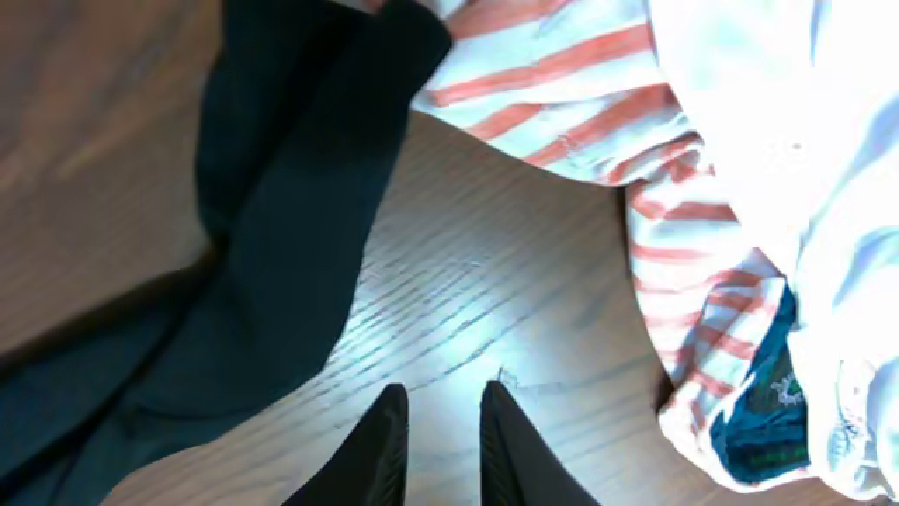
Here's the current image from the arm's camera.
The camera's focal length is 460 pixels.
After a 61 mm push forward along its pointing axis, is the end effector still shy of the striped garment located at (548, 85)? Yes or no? Yes
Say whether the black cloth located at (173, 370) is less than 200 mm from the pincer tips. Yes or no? Yes
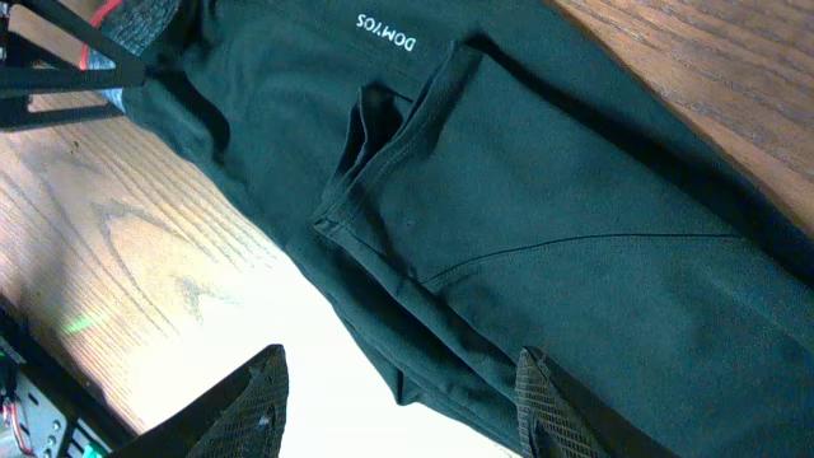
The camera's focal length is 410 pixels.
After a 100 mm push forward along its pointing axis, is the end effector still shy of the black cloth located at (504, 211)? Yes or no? Yes
